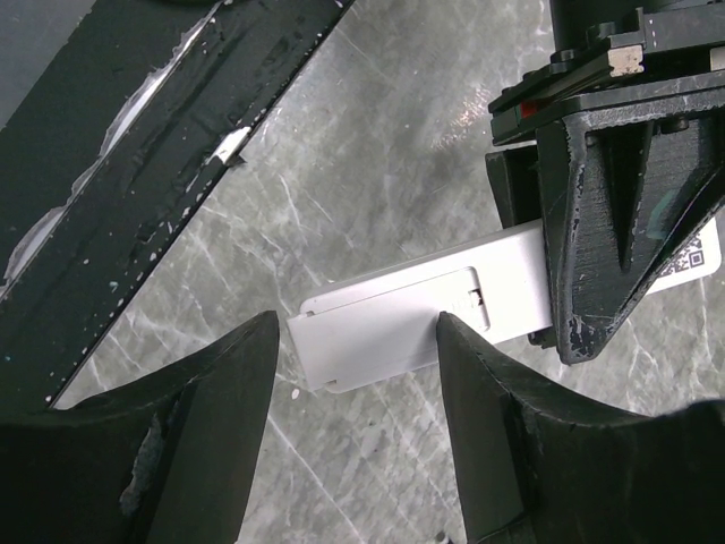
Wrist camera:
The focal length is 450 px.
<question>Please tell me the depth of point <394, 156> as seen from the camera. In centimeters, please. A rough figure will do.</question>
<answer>32 cm</answer>
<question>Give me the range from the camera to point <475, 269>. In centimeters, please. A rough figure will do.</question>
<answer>15 cm</answer>
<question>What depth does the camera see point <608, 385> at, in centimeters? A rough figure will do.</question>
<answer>39 cm</answer>
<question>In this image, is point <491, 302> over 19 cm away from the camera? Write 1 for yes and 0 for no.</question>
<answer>0</answer>
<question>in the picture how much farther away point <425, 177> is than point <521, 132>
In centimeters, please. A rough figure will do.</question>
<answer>18 cm</answer>
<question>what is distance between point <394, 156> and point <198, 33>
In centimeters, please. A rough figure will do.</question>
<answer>15 cm</answer>
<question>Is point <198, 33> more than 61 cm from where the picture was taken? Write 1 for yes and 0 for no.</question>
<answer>0</answer>
